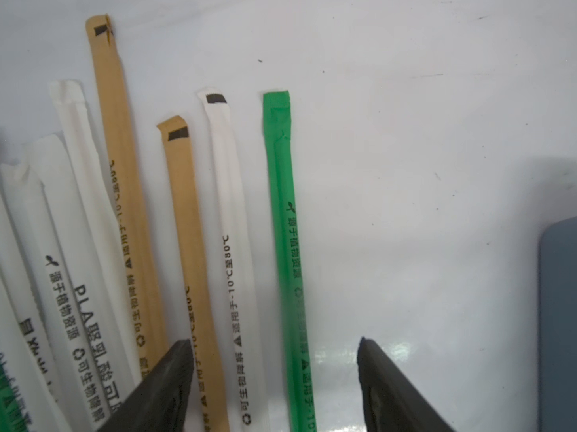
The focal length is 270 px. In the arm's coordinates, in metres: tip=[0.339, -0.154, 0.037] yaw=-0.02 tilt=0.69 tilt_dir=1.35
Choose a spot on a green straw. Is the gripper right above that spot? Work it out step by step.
Green straw: at (276, 99)
Spot straight below the gripper: (268, 338)
Gap right in the image: about 0.003 m
Gap up in the image: about 0.110 m
Image right, in the arm's axes = (cos(yaw), sin(yaw)) = (cos(-0.02), sin(-0.02)) = (1.000, -0.020)
Image up, in the arm's axes = (-sin(yaw), cos(yaw)) = (0.020, 1.000)
Move = gap right * image right + gap up * image up = 0.003 * (1.000, -0.020) + 0.110 * (0.020, 1.000) = (0.005, 0.110) m
Target = tip + move = (0.339, -0.154) + (0.005, 0.110) = (0.344, -0.044) m
Distance to move = sqrt(0.005^2 + 0.110^2) = 0.110 m
Lined up (within 0.02 m)? 0.110 >= 0.02, so no
